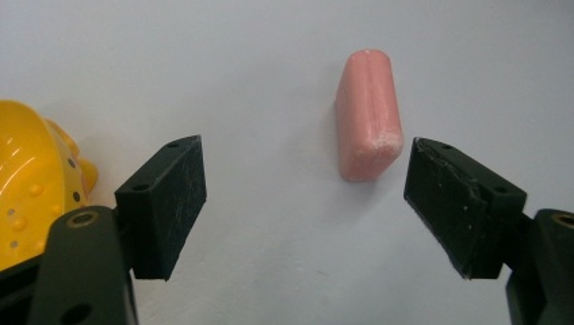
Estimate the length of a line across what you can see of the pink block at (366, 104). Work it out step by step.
Physical size: about 8.6 cm
Edges: (363, 50), (372, 180)
Size in the image = sqrt((372 - 363)^2 + (180 - 50)^2) = 130 px
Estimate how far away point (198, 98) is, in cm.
23.8
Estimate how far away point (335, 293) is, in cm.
18.2
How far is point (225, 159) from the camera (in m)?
0.217
